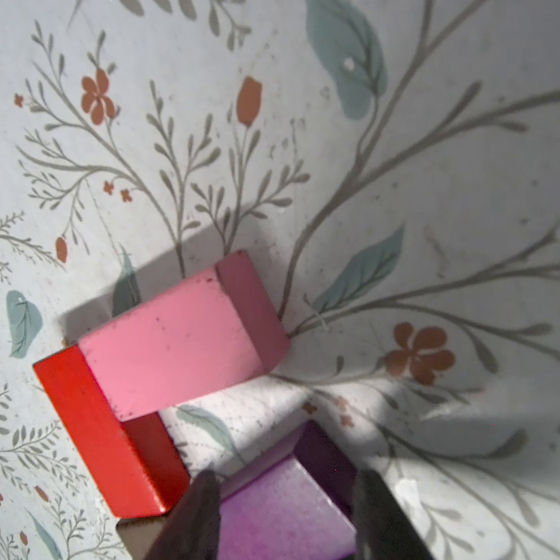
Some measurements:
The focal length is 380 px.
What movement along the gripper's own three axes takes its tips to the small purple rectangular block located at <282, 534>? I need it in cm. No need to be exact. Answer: left: 0 centimetres, down: 2 centimetres, forward: 0 centimetres
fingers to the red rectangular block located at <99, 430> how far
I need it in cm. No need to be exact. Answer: 7 centimetres
